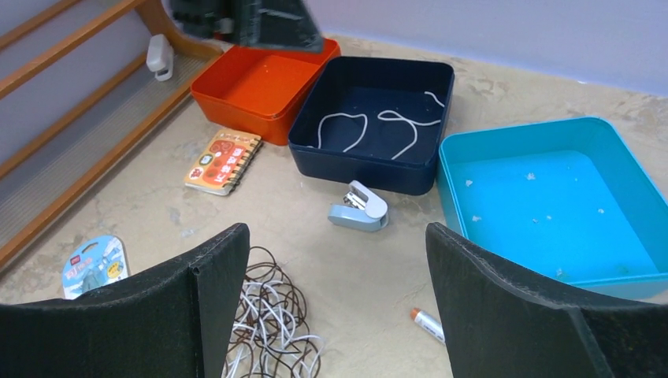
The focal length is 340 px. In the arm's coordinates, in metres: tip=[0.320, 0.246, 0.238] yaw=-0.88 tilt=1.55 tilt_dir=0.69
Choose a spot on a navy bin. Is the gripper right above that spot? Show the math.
Navy bin: at (365, 86)
Where the gripper would land: (379, 352)
Offset right in the picture ≈ 0.007 m (measured in the arm's xy plane; from this camera angle, the point appears left of the landing spot)
Offset up in the picture ≈ 0.385 m
Picture right, in the arm's axes = (cos(yaw), sin(yaw)) = (cos(-0.88), sin(-0.88)) = (0.637, -0.771)
Picture up, in the arm's axes = (-sin(yaw), cos(yaw)) = (0.771, 0.637)
Move = offset right · picture right + offset up · picture up = 0.007 · (0.637, -0.771) + 0.385 · (0.771, 0.637) = (0.301, 0.240) m
Target = tip + move = (0.320, 0.246) + (0.301, 0.240) = (0.621, 0.486) m
Distance to move = √(0.301² + 0.240²) = 0.385 m
Lined up (within 0.02 m)? 0.385 ≥ 0.02, so no
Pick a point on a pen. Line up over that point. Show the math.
Pen: at (423, 319)
Where the gripper would land: (379, 352)
Offset right in the picture ≈ 0.044 m
Offset up in the picture ≈ 0.026 m
Picture right, in the arm's axes = (cos(yaw), sin(yaw)) = (cos(-0.88), sin(-0.88)) = (0.637, -0.771)
Picture up, in the arm's axes = (-sin(yaw), cos(yaw)) = (0.771, 0.637)
Move = offset right · picture right + offset up · picture up = 0.044 · (0.637, -0.771) + 0.026 · (0.771, 0.637) = (0.048, -0.017) m
Target = tip + move = (0.320, 0.246) + (0.048, -0.017) = (0.368, 0.229) m
Distance to move = √(0.048² + (-0.017)²) = 0.051 m
Already lined up (within 0.02 m)? 0.051 ≥ 0.02, so no
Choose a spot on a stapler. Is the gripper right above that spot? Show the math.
Stapler: at (360, 216)
Where the gripper would land: (379, 352)
Offset right in the picture ≈ -0.010 m
Offset up in the picture ≈ 0.138 m
Picture right, in the arm's axes = (cos(yaw), sin(yaw)) = (cos(-0.88), sin(-0.88)) = (0.637, -0.771)
Picture up, in the arm's axes = (-sin(yaw), cos(yaw)) = (0.771, 0.637)
Move = offset right · picture right + offset up · picture up = -0.010 · (0.637, -0.771) + 0.138 · (0.771, 0.637) = (0.100, 0.096) m
Target = tip + move = (0.320, 0.246) + (0.100, 0.096) = (0.420, 0.342) m
Distance to move = √(0.100² + 0.096²) = 0.139 m
Lined up (within 0.02 m)? 0.139 ≥ 0.02, so no
